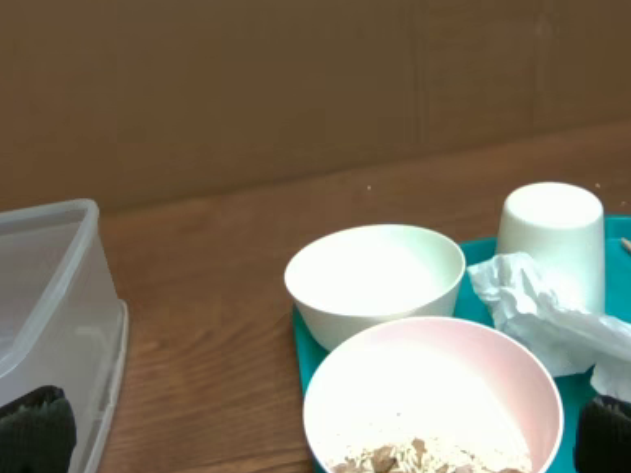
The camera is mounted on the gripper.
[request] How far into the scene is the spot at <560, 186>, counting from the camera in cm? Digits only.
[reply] 33.3
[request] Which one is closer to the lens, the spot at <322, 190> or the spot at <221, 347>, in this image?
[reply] spot at <221, 347>
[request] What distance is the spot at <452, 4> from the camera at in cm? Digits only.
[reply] 55.2
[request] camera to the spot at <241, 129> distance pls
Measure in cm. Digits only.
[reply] 58.8
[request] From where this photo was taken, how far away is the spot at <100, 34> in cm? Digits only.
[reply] 52.3
